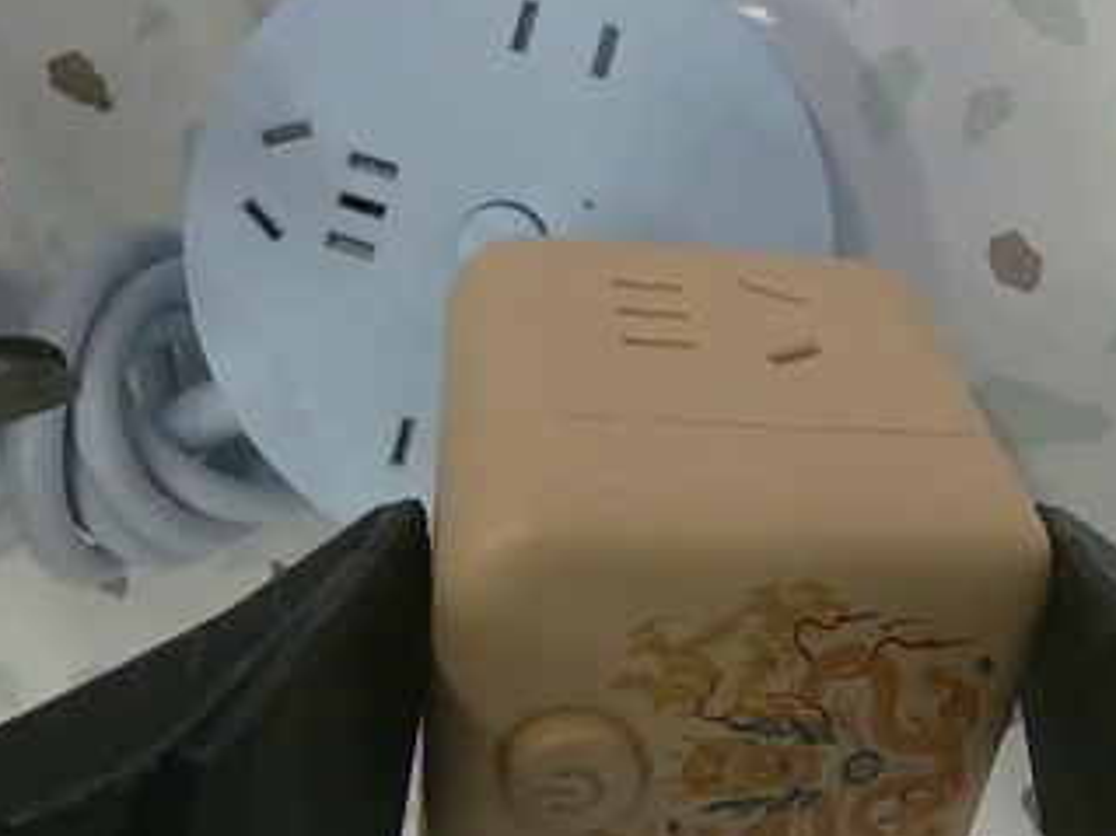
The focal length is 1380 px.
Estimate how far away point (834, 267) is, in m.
0.16
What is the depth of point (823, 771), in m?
0.13
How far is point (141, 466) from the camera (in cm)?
21.5
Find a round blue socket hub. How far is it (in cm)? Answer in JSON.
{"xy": [481, 82], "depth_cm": 20.5}
